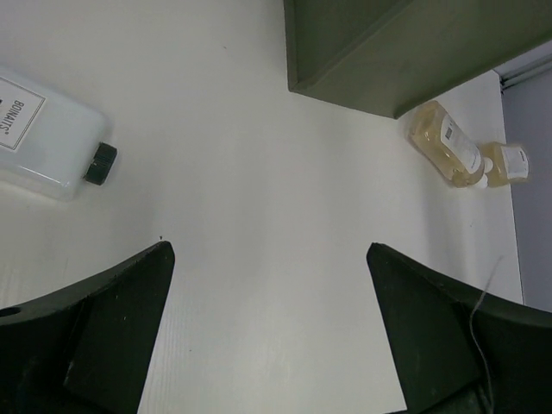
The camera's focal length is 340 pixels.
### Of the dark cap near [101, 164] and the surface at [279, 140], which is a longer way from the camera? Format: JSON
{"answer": "surface at [279, 140]"}

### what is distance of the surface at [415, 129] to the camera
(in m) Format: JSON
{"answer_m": 0.554}

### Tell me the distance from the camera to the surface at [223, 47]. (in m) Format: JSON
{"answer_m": 0.400}

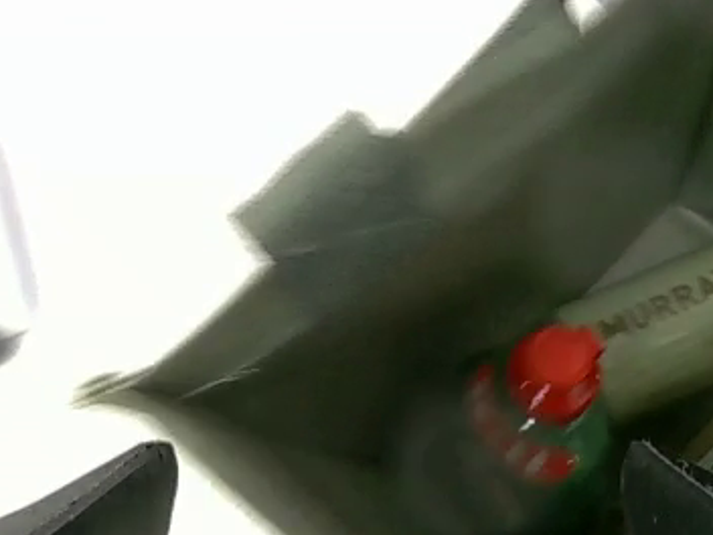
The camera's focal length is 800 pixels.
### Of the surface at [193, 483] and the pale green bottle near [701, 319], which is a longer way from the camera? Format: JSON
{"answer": "surface at [193, 483]"}

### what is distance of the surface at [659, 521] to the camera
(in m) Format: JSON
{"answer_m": 0.123}

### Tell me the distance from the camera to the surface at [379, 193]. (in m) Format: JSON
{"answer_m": 0.212}

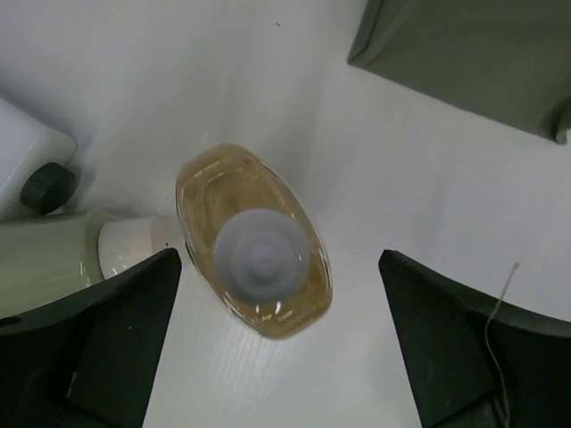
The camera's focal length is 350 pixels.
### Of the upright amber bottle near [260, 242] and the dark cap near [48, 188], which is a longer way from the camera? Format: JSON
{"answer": "dark cap"}

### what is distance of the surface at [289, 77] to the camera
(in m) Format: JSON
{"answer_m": 0.286}

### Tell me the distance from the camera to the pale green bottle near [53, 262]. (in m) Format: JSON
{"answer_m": 0.205}

